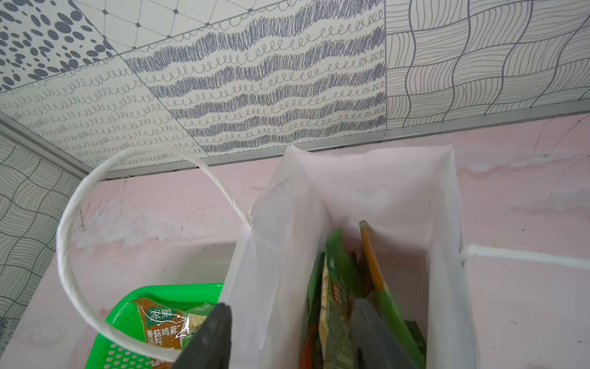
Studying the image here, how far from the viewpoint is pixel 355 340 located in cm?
9.4

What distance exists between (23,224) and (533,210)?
99.2 cm

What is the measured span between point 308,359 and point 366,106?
1.240ft

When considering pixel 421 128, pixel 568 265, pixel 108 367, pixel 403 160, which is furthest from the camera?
pixel 421 128

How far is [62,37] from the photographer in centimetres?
38.5

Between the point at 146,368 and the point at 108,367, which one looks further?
the point at 146,368

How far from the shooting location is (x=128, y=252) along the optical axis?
0.543 m

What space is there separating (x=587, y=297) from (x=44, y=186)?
40.45 inches

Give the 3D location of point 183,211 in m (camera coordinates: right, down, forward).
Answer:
(-0.241, 0.052, 0.554)

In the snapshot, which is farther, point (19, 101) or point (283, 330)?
point (19, 101)

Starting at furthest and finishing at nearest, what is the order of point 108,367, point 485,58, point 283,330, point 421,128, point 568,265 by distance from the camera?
point 421,128, point 485,58, point 108,367, point 568,265, point 283,330

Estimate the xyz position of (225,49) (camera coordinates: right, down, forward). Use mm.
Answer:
(-108, -196, 387)

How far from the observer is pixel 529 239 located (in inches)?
13.95

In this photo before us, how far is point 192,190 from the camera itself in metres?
0.575

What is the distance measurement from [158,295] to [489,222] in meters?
0.472

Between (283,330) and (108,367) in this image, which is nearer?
(283,330)

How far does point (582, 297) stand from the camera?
0.315 metres

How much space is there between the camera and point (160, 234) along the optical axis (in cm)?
54.2

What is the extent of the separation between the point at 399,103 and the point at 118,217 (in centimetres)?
65.1

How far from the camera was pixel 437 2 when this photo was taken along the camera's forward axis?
32.0cm

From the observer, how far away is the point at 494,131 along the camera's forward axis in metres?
0.436

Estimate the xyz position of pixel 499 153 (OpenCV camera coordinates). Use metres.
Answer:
(0.322, -0.047, 0.417)

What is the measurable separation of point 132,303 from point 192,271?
116mm
